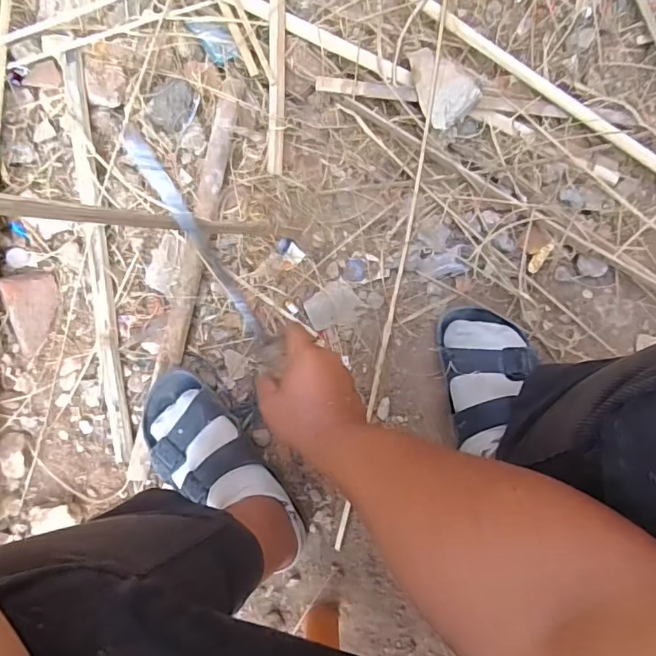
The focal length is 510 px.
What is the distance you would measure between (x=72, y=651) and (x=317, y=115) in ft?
1.92

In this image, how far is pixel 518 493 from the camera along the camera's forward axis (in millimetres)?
258

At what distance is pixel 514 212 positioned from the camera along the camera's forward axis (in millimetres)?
594

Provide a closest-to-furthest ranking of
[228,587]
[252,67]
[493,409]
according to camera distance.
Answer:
[228,587] < [493,409] < [252,67]

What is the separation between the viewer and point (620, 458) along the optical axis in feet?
0.82

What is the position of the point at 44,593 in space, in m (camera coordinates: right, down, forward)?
(-0.141, 0.132, 0.251)

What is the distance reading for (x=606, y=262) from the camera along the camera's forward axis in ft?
1.98

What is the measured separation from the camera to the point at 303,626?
640mm

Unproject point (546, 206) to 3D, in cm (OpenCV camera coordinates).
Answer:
(25.7, -14.3, 60.7)

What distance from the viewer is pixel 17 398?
0.64 meters

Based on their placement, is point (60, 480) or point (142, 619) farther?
point (60, 480)

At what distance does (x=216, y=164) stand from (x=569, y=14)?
45.0 cm

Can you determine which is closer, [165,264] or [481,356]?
[481,356]

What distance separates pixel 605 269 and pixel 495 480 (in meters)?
0.45

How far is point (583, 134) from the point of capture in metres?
0.60

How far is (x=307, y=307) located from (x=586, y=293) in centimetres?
34.0

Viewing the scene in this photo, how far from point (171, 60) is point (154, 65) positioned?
0.02 meters

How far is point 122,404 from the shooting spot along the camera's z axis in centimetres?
64.1

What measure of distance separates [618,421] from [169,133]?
1.918ft

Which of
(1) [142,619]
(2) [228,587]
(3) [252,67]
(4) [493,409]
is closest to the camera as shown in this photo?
(1) [142,619]

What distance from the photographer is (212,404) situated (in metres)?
0.61

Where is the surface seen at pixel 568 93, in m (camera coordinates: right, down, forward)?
(0.283, -0.275, 0.610)
